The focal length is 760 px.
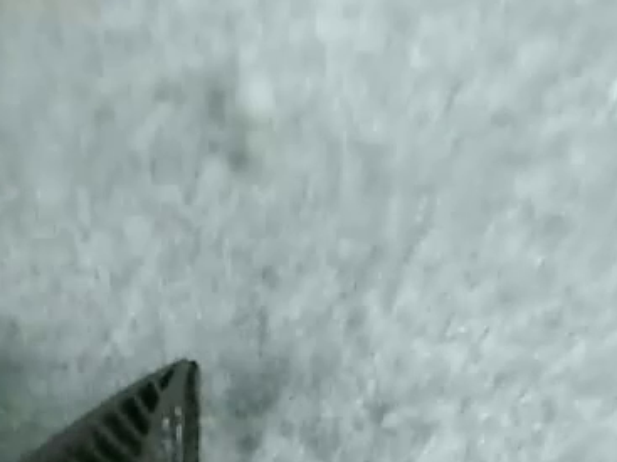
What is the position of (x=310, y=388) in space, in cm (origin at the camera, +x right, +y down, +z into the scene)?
(0.0, 4.0, 19.0)

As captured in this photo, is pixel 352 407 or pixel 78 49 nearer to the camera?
pixel 352 407

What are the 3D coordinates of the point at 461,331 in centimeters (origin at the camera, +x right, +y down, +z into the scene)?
(4.0, 2.6, 20.1)

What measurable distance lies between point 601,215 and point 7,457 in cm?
16.9

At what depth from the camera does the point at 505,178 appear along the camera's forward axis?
0.220 metres

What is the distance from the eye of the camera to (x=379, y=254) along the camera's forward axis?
207 mm

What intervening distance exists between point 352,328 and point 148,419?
9.7cm

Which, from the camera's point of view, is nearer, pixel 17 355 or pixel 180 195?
pixel 17 355

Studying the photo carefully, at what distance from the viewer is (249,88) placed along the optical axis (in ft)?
0.728

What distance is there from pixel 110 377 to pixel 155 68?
3.59 inches

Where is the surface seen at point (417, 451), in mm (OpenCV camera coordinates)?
(27, 54, 188)

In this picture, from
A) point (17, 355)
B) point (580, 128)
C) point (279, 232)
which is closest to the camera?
point (17, 355)

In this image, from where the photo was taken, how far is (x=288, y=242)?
20.5 cm

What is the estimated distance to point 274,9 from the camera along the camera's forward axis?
0.233m

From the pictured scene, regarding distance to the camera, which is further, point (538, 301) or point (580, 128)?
point (580, 128)

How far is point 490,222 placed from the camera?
21.5cm

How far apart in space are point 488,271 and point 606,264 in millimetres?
33

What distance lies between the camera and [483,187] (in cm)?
21.9

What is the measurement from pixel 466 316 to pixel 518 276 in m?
0.019

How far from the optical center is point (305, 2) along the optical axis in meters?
0.236

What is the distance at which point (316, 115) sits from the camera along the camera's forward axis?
8.70 inches

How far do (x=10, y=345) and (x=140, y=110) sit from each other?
7.5cm

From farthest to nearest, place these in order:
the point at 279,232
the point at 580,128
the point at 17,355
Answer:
the point at 580,128 > the point at 279,232 > the point at 17,355
